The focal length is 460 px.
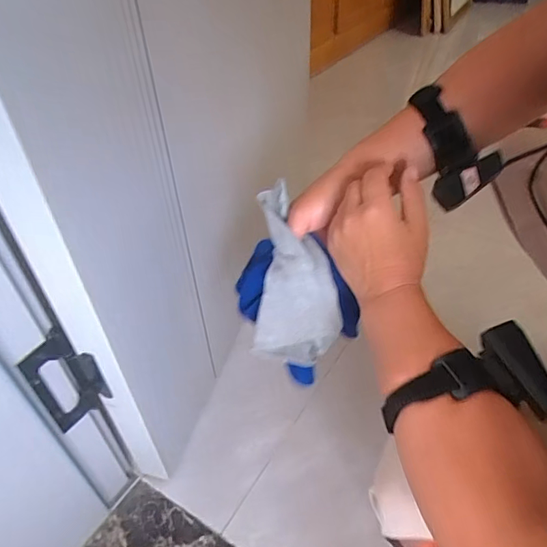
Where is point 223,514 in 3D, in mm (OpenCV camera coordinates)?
(-65, 317, 600)

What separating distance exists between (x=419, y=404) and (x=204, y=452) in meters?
0.441

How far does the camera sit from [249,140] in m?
1.629

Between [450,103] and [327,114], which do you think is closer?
[450,103]

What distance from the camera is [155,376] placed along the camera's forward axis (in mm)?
707

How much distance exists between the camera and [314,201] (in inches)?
18.01

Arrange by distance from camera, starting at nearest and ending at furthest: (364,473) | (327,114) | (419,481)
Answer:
(419,481) → (364,473) → (327,114)

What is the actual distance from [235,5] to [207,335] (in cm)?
80.2

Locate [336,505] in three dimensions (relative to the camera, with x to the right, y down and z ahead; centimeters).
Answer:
(8.3, 30.6, 59.6)

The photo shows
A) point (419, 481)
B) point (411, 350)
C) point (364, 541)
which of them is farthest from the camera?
point (364, 541)

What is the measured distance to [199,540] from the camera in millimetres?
578

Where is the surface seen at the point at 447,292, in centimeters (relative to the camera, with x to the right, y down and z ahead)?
(35.7, 3.8, 92.3)

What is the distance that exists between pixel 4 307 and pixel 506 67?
18.91 inches

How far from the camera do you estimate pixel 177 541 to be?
22.79 inches

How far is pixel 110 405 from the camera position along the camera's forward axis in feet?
1.695

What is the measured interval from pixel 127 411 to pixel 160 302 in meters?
0.227

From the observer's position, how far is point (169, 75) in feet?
3.594

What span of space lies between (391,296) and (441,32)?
6.618 ft

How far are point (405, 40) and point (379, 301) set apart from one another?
6.195 feet

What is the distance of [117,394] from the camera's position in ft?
1.648

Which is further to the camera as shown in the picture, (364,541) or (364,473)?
(364,473)

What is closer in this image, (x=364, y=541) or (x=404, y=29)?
(x=364, y=541)

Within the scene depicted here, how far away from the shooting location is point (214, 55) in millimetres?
1227
